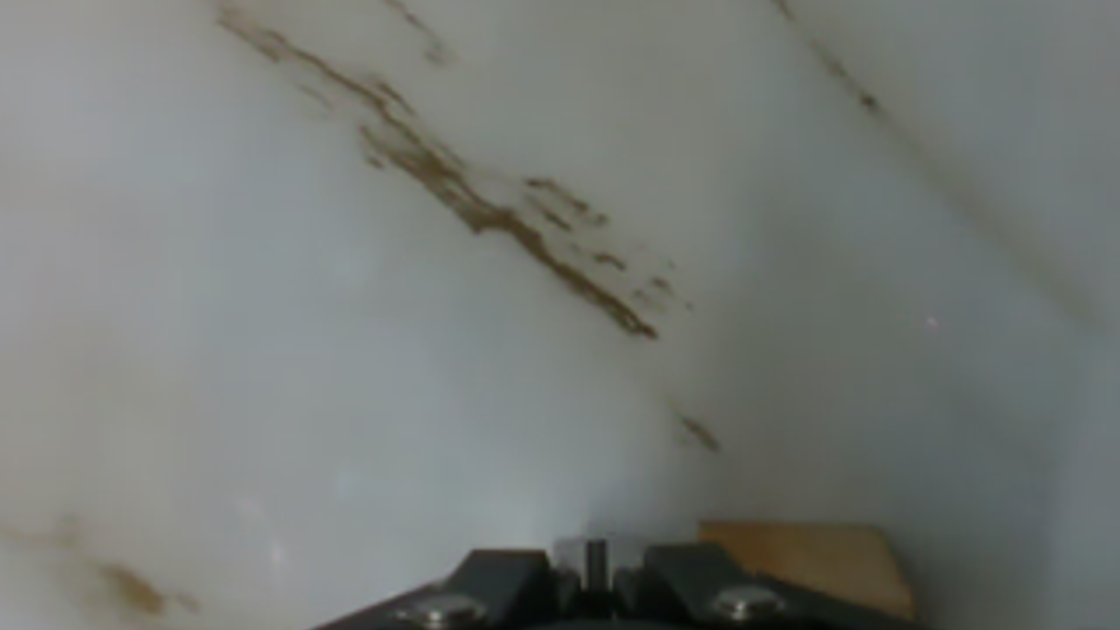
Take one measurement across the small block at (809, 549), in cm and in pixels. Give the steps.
Real size ≈ 3.3 cm
Edges: (710, 521), (909, 578)
Size in pixels = √((909 − 710)² + (578 − 521)²) = 207 px
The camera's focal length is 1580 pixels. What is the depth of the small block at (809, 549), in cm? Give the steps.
Distance = focal length × real size ÷ size in pixels = 1580 × 3.3 ÷ 207 = 25.2 cm
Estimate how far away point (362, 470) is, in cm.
26.0
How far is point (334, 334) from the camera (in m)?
0.257
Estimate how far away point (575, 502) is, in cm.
26.2
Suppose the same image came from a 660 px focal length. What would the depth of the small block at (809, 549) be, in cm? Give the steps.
Distance = focal length × real size ÷ size in pixels = 660 × 3.3 ÷ 207 = 10.5 cm
